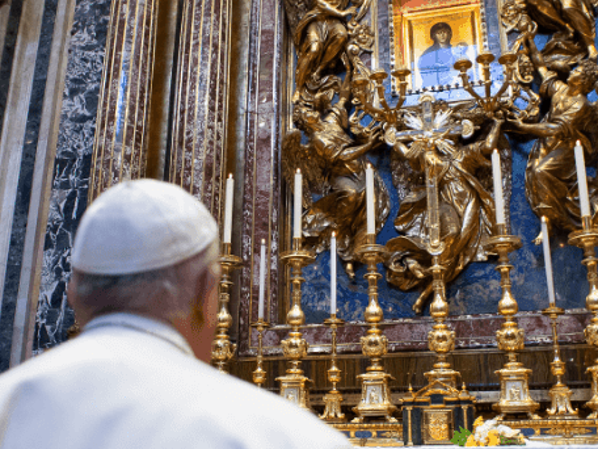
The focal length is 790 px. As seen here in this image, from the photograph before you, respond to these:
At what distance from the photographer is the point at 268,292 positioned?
20.7ft

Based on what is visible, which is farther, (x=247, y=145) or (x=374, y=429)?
(x=247, y=145)

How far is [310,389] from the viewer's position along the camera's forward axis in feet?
19.1

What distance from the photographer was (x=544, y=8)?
261 inches

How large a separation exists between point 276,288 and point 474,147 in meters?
1.95

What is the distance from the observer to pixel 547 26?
6.72 meters

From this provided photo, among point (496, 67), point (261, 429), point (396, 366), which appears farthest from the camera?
point (496, 67)

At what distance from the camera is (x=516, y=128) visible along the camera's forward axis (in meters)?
6.37

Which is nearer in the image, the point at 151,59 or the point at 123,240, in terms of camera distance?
the point at 123,240

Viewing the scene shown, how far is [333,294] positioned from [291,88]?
3212 millimetres

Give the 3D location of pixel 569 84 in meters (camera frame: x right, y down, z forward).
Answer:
(2.13, -1.10, 6.26)

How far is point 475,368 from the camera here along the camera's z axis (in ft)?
18.0

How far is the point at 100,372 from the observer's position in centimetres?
116

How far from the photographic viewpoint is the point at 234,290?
6.37m

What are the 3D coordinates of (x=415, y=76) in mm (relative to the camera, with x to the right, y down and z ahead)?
(1004, -1278, 6881)

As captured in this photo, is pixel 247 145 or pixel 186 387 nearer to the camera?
pixel 186 387

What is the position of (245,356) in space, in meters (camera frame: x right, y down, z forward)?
(-0.41, 1.02, 6.08)

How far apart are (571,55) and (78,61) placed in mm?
4547

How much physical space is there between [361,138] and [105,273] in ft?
18.2

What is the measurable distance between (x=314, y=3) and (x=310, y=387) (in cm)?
351

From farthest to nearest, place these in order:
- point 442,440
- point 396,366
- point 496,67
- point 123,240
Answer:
point 496,67
point 396,366
point 442,440
point 123,240

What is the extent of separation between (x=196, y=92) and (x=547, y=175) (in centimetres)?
302

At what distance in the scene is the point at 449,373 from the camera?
3996mm
